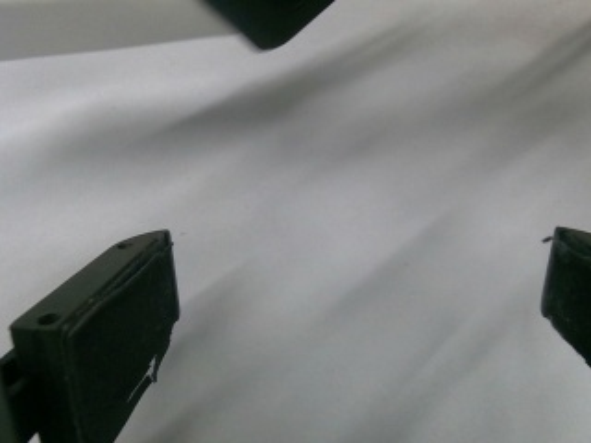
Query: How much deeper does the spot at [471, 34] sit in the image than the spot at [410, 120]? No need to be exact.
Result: about 1 inch
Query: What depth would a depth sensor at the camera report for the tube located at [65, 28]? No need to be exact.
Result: about 6 inches
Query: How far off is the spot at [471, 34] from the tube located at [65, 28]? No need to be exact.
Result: about 7 inches
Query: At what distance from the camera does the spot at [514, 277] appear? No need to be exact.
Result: about 5 inches
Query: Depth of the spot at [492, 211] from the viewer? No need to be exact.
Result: about 5 inches
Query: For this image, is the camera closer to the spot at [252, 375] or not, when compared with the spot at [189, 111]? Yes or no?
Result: yes
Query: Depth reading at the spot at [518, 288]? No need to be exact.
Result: about 5 inches
